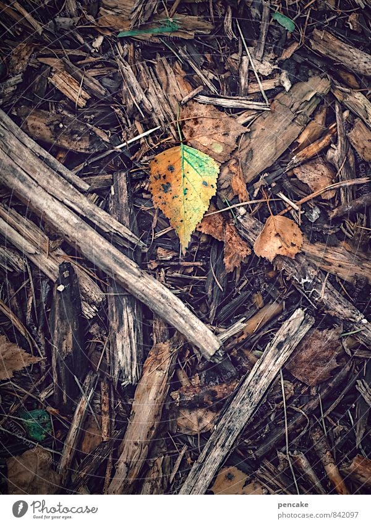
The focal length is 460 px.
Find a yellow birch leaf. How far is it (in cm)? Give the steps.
Pixel: (183, 187)
Edges: (182, 143), (183, 252)
Apparent size = sqrt((183 - 182)^2 + (252 - 143)^2) = 109 px
Real size: about 4.8 cm
Depth = focal length * real size / apparent size = 460 * 4.8 / 109 = 20.3 cm
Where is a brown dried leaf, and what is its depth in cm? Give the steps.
Pixel: (210, 130)
Edges: (183, 109), (234, 148)
Apparent size = sqrt((234 - 183)^2 + (148 - 109)^2) = 64 px
Real size: about 2.9 cm
Depth = focal length * real size / apparent size = 460 * 2.9 / 64 = 20.8 cm
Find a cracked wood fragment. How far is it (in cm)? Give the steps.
Pixel: (245, 403)
Edges: (188, 492), (303, 312)
Apparent size = sqrt((303 - 188)^2 + (492 - 312)^2) = 214 px
Real size: about 9.4 cm
Depth = focal length * real size / apparent size = 460 * 9.4 / 214 = 20.2 cm
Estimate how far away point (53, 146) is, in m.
0.207
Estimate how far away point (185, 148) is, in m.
0.205
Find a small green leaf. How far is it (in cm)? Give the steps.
Pixel: (152, 30)
Edges: (117, 36), (179, 24)
Apparent size = sqrt((179 - 117)^2 + (36 - 24)^2) = 63 px
Real size: about 2.9 cm
Depth = focal length * real size / apparent size = 460 * 2.9 / 63 = 21.2 cm
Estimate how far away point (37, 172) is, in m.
0.206
